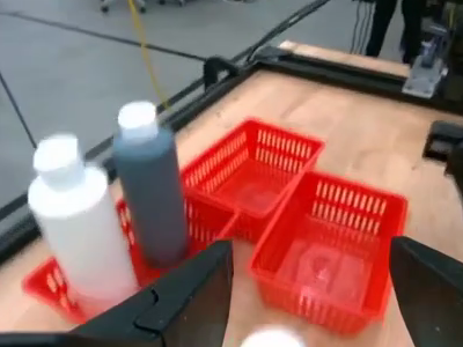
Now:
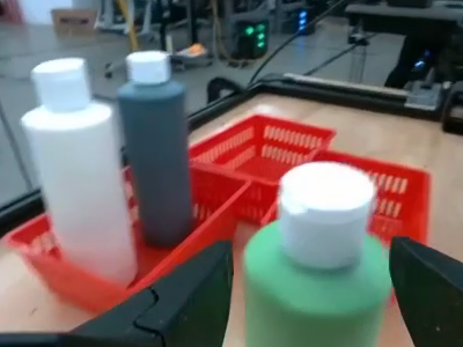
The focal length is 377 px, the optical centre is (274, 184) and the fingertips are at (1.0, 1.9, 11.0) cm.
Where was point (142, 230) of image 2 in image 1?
[141, 253]
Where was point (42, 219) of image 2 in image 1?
[50, 262]
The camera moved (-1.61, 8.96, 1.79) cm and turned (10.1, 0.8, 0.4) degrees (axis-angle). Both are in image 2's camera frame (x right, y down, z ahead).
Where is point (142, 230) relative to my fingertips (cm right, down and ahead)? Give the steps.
In image 1: (141, 253)
Lens distortion: small
Without the rotation = (141, 253) rotated by (-10.1, -0.8, -0.4) degrees = (129, 326)
Shift in y = 326 - 230 = 96 px
Pixels from centre = 326 - 184 = 142 px
Depth = (focal length * move down - pixels from centre * move ahead) / shift = (377 * 8.96 - 142 * 1.79) / 96 = (3377.92 - 254.18) / 96 = 3123.74 / 96 = 32.5 cm
Right of the camera = (x - centre x) * depth / focal length = (142 - 274) * 32.5 / 377 = -11.4 cm
Down from the camera = (y - centre y) * depth / focal length = (230 - 184) * 32.5 / 377 = 4.0 cm
From the fingertips = (right, down, depth) - fingertips = (-11.4, 4.0, 32.5) - (1.0, 1.9, 11.0) = (-12.4, 2.1, 21.5) cm
Is that point where the fingertips would close? no
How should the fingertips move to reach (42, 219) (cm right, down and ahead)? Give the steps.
In image 1: (50, 262)
Lens distortion: small
Without the rotation = (50, 262) rotated by (-10.1, -0.8, -0.4) degrees = (31, 337)
Shift in y = 337 - 219 = 118 px
Pixels from centre = 337 - 184 = 153 px
Depth = (focal length * move down - pixels from centre * move ahead) / shift = (377 * 8.96 - 153 * 1.79) / 118 = (3377.92 - 273.87) / 118 = 3104.05 / 118 = 26.3 cm
Right of the camera ≈ -16.3 cm
Down from the camera ≈ 2.5 cm
From the fingertips = (right, down, depth) - fingertips = (-16.3, 2.5, 26.3) - (1.0, 1.9, 11.0) = (-17.3, 0.6, 15.3) cm
Is that point where the fingertips would close? no
